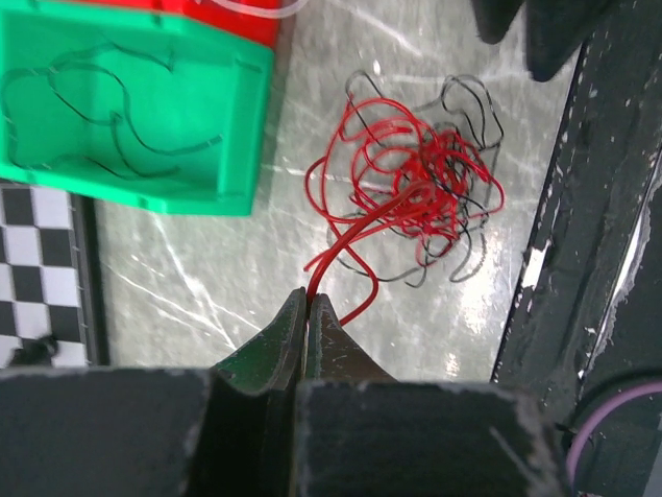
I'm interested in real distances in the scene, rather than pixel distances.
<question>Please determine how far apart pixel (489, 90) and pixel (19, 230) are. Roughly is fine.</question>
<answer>411 millimeters.</answer>
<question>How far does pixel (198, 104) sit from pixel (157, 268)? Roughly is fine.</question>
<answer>147 millimeters.</answer>
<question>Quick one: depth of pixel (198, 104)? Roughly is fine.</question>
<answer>328 millimeters.</answer>
